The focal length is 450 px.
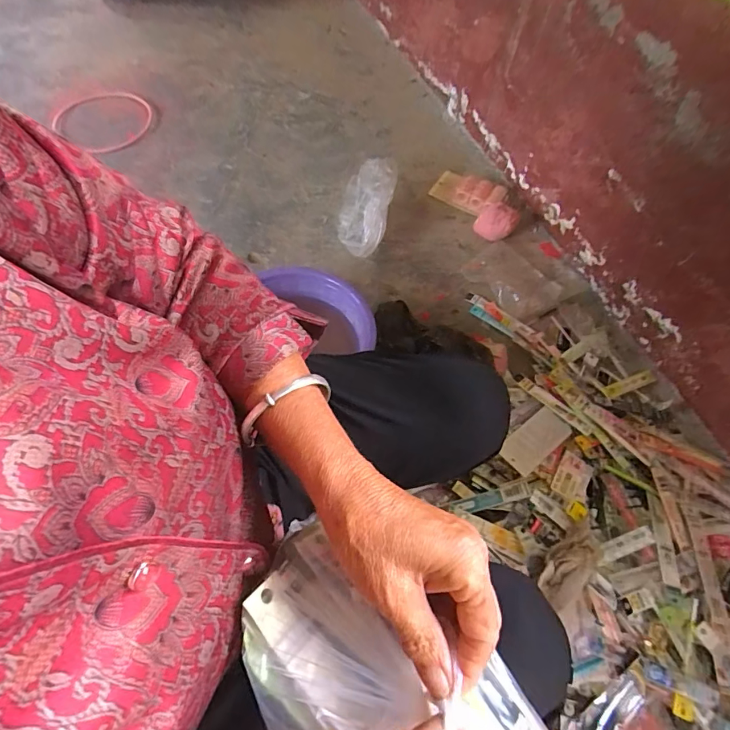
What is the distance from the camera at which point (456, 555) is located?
215 mm

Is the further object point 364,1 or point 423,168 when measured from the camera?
point 364,1

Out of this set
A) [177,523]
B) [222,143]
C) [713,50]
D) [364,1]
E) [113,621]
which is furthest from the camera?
[364,1]

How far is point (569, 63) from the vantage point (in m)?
0.974

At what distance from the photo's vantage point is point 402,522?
0.725ft

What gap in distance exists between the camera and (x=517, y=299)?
3.164 ft

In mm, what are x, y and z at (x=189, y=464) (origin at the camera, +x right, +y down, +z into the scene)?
(-82, 47, 209)

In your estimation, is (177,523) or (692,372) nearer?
(177,523)

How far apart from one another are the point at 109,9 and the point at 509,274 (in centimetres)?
158.5

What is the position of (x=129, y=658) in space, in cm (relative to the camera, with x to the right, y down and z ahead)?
(-8.9, 11.1, 16.9)

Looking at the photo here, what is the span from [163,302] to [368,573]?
0.628 ft

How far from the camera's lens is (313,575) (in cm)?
26.9

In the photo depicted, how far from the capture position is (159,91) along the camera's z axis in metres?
1.249

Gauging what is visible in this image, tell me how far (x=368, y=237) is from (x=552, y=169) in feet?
1.651

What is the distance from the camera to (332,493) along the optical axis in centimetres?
23.2

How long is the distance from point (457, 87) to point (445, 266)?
66.2cm

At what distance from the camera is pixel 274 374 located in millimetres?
265

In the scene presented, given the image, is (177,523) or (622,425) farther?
(622,425)

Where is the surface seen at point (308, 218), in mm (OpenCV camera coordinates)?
(-137, -354, 1075)

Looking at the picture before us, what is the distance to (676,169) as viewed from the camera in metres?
0.795

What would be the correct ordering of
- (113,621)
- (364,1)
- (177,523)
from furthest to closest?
1. (364,1)
2. (177,523)
3. (113,621)

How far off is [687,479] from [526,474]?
1.032 ft

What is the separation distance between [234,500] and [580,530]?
61.8 cm
